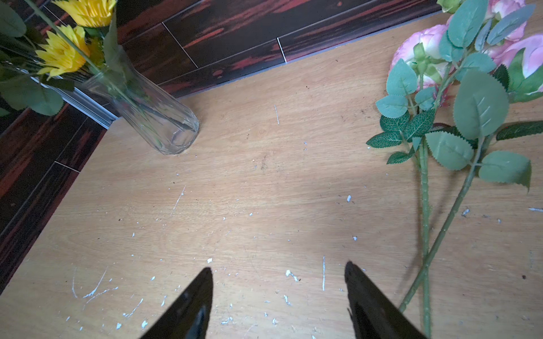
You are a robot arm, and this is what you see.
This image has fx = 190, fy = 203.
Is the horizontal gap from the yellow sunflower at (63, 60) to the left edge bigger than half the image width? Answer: no
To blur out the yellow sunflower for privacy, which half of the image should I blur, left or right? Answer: left
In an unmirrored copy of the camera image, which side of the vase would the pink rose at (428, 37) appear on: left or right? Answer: right
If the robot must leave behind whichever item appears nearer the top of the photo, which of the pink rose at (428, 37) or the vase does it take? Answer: the vase
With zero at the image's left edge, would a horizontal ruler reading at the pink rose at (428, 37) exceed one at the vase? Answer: yes
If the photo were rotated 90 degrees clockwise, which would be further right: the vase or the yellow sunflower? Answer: the yellow sunflower
